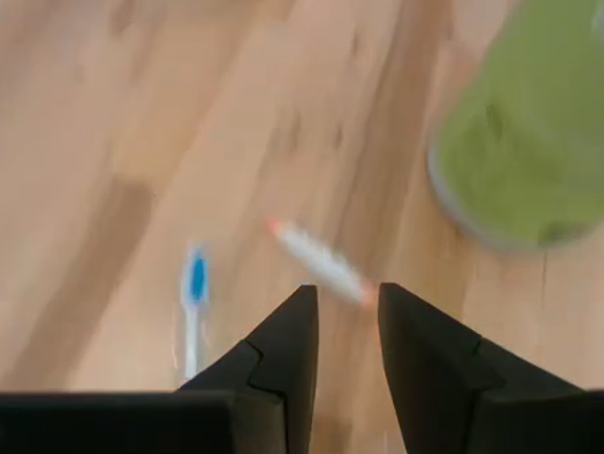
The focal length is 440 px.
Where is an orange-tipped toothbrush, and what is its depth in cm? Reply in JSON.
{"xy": [316, 259], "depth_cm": 23.7}
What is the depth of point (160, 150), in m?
0.25
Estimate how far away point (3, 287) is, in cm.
21.1
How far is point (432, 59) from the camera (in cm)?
31.0
